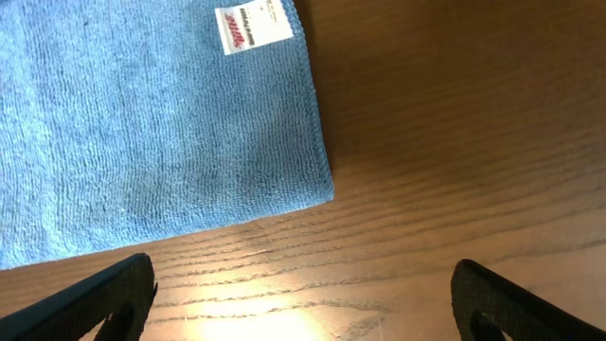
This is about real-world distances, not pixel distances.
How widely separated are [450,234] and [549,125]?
0.245 ft

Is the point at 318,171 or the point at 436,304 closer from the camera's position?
the point at 318,171

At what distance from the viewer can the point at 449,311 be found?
0.16 metres

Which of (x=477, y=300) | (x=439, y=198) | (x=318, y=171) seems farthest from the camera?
(x=439, y=198)

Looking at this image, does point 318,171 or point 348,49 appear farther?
point 348,49

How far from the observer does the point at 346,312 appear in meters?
0.16

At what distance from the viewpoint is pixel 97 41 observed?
0.16 metres

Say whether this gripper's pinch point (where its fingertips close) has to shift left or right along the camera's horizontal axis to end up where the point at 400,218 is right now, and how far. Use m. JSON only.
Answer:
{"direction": "right", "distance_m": 0.053}

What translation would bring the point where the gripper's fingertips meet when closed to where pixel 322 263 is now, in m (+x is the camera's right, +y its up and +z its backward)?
(0.012, -0.016, -0.069)

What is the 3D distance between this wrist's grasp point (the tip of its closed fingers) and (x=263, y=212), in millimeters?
54

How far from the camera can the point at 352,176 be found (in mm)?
162

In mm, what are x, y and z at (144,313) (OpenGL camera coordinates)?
(-46, -42, -90)

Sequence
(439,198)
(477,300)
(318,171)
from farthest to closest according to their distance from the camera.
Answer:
(439,198) > (318,171) > (477,300)

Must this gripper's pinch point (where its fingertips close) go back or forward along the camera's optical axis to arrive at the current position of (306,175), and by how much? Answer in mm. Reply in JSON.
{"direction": "forward", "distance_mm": 45}

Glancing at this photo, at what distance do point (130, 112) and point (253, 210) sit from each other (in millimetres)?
83

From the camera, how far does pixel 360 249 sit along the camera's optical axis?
16.3 cm

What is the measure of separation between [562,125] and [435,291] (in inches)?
4.21

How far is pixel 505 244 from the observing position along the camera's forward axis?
0.519 ft

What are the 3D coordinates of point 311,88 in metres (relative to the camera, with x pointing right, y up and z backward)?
(0.005, 0.040, -0.151)

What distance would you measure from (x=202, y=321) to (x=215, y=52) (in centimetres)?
14.4

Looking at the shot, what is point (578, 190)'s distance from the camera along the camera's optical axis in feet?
0.51

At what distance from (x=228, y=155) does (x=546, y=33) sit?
0.17 meters

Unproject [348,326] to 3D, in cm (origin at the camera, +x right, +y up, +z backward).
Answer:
(2.6, -8.5, -16.4)

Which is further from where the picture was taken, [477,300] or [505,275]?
[505,275]

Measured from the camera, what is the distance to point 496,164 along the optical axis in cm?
15.7

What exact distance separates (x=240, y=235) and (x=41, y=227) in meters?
0.10

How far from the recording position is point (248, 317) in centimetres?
16.8
